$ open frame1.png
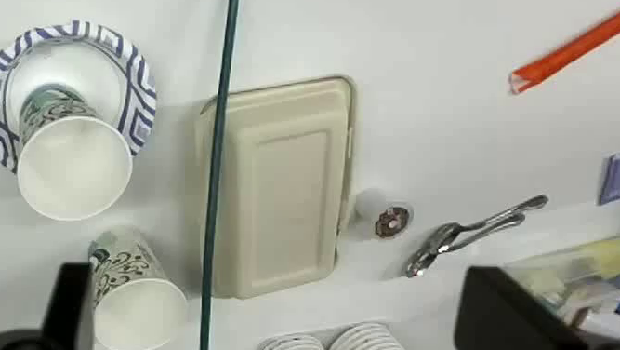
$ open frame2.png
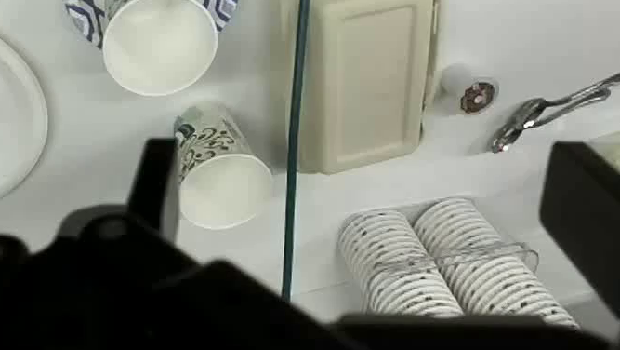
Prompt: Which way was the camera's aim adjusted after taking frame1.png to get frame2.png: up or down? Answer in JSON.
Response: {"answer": "down"}

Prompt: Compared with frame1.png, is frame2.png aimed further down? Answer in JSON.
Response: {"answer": "yes"}

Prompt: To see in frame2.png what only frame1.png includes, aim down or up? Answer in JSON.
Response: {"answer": "up"}

